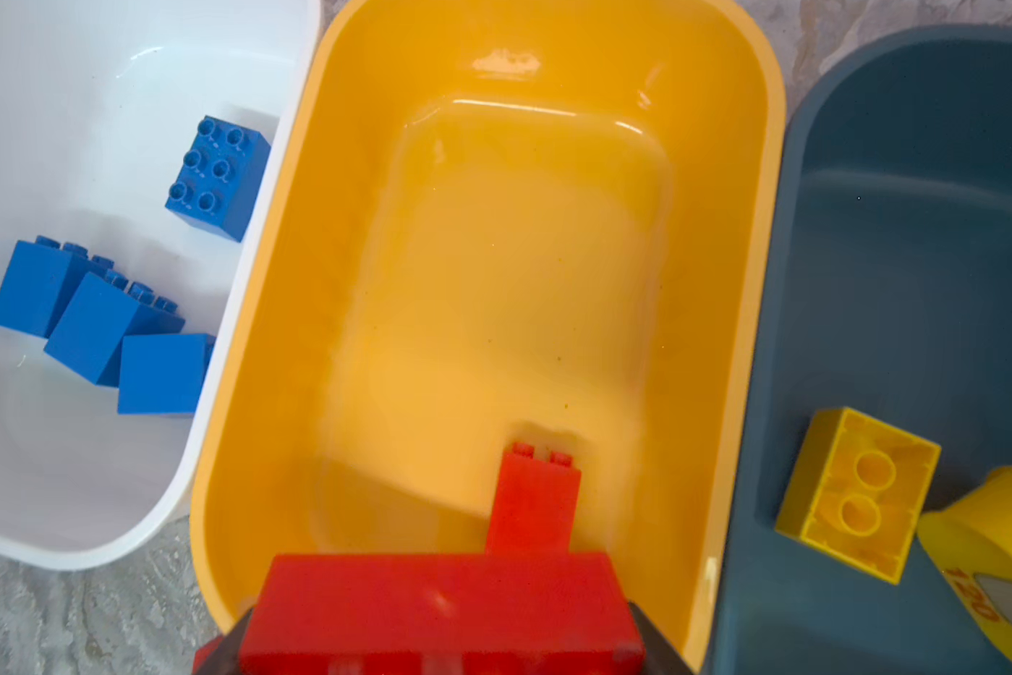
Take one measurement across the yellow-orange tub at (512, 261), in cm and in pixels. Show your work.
Physical size ≈ 16.2 cm
Edges: (253, 272), (752, 344)
Apparent size = √((752 − 253)² + (344 − 272)²) = 504 px
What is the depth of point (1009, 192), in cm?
19.4
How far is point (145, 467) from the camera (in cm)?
23.3
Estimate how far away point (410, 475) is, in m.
0.216
